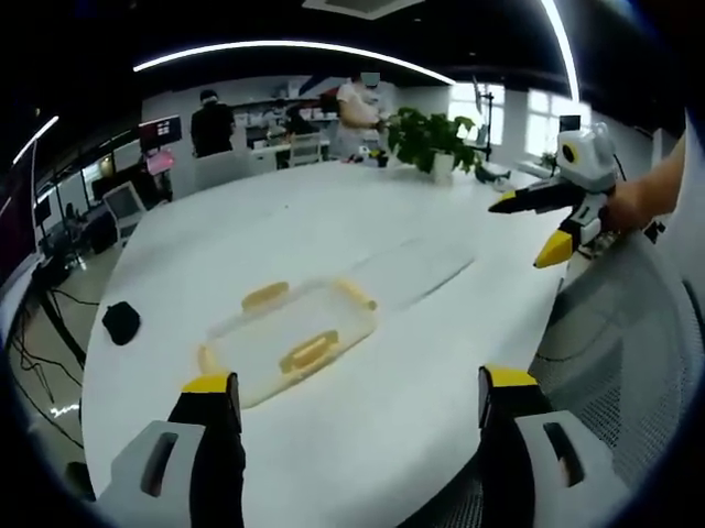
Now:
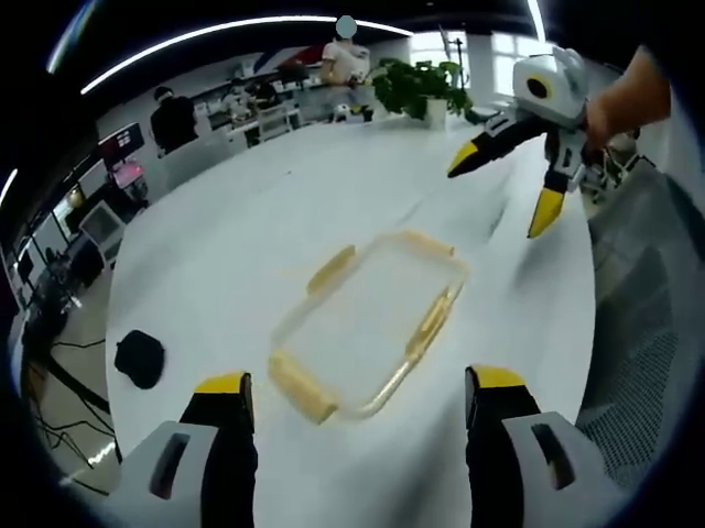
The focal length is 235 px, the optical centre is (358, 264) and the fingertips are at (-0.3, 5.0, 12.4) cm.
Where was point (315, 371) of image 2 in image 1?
[226, 363]
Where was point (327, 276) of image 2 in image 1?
[260, 301]
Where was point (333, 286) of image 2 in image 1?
[269, 308]
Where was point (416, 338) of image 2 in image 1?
[289, 361]
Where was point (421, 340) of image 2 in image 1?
[297, 365]
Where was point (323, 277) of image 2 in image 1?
[255, 300]
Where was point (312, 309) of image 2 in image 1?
[246, 321]
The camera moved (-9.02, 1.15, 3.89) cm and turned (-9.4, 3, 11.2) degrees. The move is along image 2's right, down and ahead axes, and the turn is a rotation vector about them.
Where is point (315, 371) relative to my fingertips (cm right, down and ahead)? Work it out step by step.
Same point in image 1: (226, 363)
Lens distortion: too large to triangulate
Depth ≈ 16.3 cm
Right of the camera ≈ -3.3 cm
Down from the camera ≈ 8.2 cm
Offset = (right, down, depth) − fingertips = (-3.3, 8.2, 16.3) − (-0.3, 5.0, 12.4) = (-3.0, 3.2, 3.9) cm
Between the fingers? no
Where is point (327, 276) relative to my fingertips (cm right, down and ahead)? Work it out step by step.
Same point in image 1: (260, 301)
Lens distortion: too large to triangulate
Depth ≈ 20.6 cm
Right of the camera = (x − centre x) × depth ÷ focal length = (327 − 358) × 20.6 ÷ 235 = -2.7 cm
Down from the camera = (y − centre y) × depth ÷ focal length = (276 − 264) × 20.6 ÷ 235 = 1.1 cm
Offset = (right, down, depth) − fingertips = (-2.7, 1.1, 20.6) − (-0.3, 5.0, 12.4) = (-2.4, -3.9, 8.2) cm
Between the fingers? no
